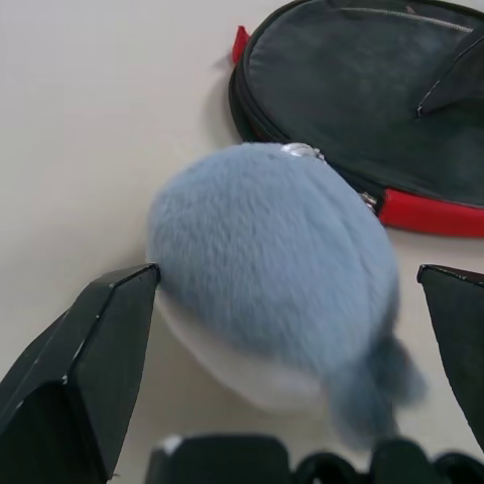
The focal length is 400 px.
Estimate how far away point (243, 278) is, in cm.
8.8
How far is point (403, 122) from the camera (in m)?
0.192
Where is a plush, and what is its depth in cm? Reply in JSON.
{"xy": [274, 266], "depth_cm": 8.7}
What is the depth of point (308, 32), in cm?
22.8
